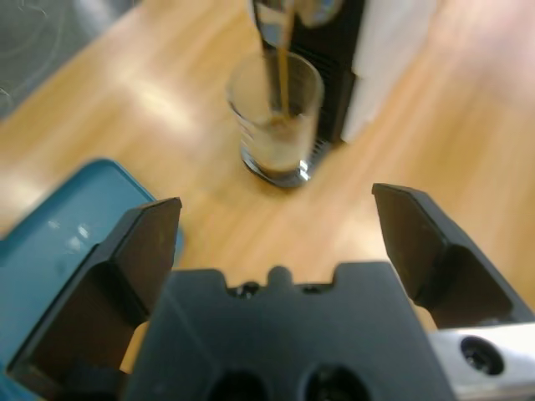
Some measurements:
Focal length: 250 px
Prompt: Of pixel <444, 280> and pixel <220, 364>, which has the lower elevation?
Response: Of pixel <444, 280> and pixel <220, 364>, pixel <444, 280> is lower.

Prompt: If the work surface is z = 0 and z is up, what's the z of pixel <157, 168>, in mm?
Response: Pixel <157, 168> is 0 millimeters above the work surface.

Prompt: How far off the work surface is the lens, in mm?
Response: The lens's height over the work surface is 256 millimeters.

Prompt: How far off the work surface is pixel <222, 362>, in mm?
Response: Measured up from the work surface, pixel <222, 362> is at 208 millimeters.

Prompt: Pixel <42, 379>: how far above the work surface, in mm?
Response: Relative to the work surface, the height of pixel <42, 379> is 200 millimeters.

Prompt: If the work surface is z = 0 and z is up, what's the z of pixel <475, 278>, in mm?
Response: Measured up from the work surface, pixel <475, 278> is at 185 millimeters.

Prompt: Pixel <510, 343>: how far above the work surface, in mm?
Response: Pixel <510, 343> is 202 millimeters above the work surface.

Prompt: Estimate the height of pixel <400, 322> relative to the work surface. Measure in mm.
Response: Relative to the work surface, the height of pixel <400, 322> is 204 millimeters.

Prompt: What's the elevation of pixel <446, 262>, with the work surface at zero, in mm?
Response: Measured up from the work surface, pixel <446, 262> is at 179 millimeters.

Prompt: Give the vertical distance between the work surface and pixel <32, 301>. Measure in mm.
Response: Pixel <32, 301> is 0 millimeters above the work surface.

